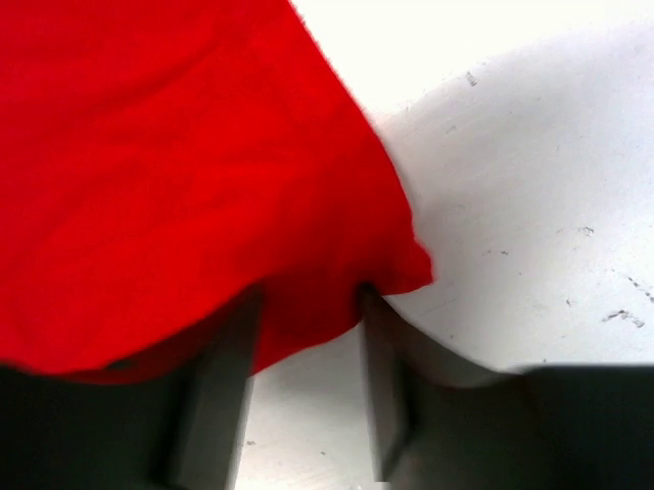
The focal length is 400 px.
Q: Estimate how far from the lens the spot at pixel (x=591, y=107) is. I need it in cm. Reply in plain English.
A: The distance from the camera to the spot at pixel (x=591, y=107) is 12.4 cm.
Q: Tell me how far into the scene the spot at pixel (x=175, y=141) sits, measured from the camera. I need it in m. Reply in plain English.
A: Along the camera's viewing axis, the spot at pixel (x=175, y=141) is 0.133 m out.
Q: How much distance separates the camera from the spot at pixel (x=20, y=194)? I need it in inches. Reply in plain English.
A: The estimated depth of the spot at pixel (x=20, y=194) from the camera is 5.6 in.
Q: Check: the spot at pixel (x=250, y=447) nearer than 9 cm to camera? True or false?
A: False
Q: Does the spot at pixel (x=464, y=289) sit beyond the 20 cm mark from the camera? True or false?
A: False
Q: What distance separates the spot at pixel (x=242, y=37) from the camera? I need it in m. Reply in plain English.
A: Relative to the camera, the spot at pixel (x=242, y=37) sits at a depth of 0.122 m.
